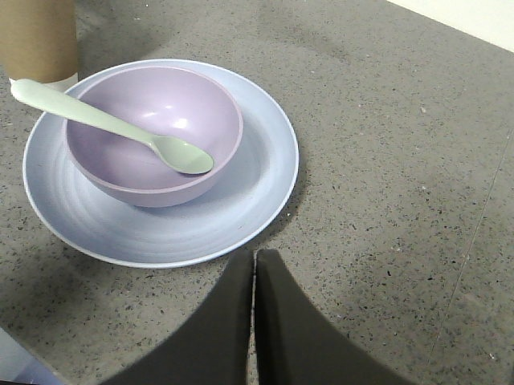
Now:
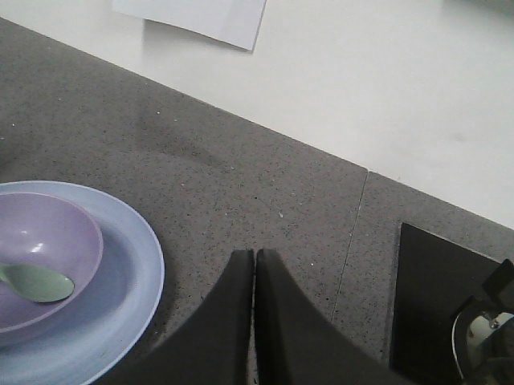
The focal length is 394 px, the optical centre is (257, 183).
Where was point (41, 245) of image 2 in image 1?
[184, 120]
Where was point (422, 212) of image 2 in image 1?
out of view
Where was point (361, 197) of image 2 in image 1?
out of view
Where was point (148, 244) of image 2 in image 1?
[282, 128]
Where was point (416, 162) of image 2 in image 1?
out of view
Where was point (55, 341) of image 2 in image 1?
[198, 209]
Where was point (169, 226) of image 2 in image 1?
[300, 114]
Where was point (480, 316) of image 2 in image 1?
out of view
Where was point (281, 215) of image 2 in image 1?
[423, 110]
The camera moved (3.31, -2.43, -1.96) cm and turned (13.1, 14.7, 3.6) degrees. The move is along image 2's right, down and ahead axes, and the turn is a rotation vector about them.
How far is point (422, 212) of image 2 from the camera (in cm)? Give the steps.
Match in image 1: out of view, so can't triangulate
Estimated depth ~ 59.7 cm
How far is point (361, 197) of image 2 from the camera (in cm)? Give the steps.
Match in image 1: out of view, so can't triangulate
Estimated depth ~ 58.5 cm
